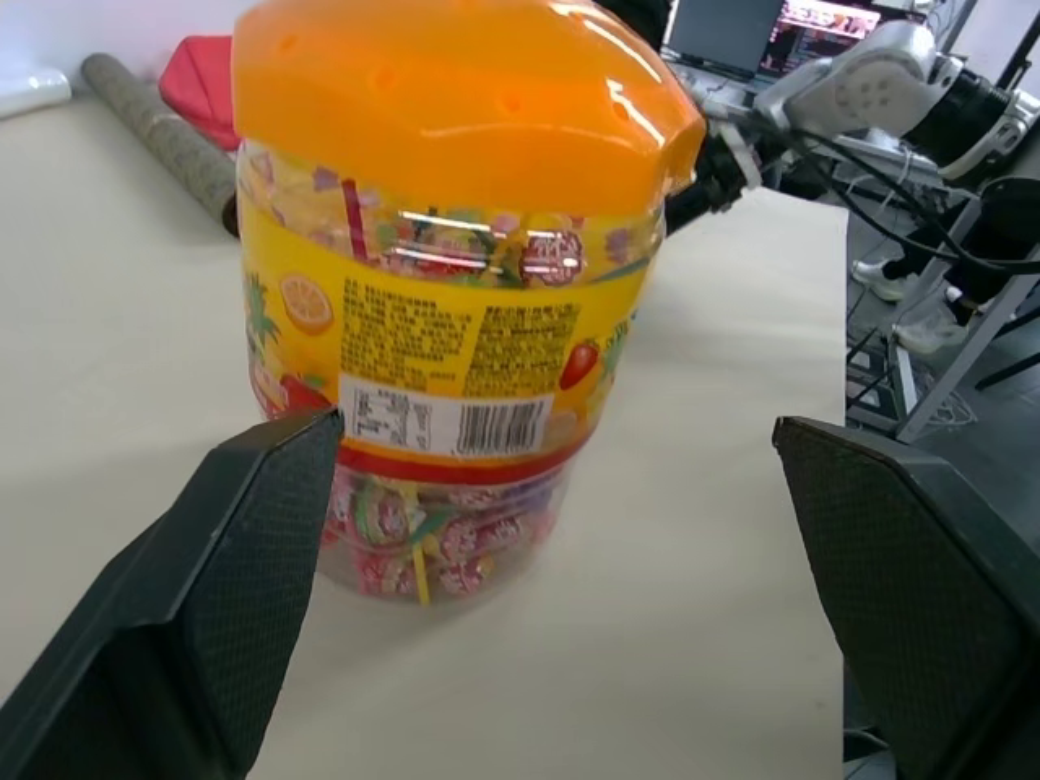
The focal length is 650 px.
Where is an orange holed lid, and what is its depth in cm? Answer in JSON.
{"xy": [507, 104], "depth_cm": 13.1}
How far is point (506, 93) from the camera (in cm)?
13.1
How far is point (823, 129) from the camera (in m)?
0.421
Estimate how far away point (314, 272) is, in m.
0.155
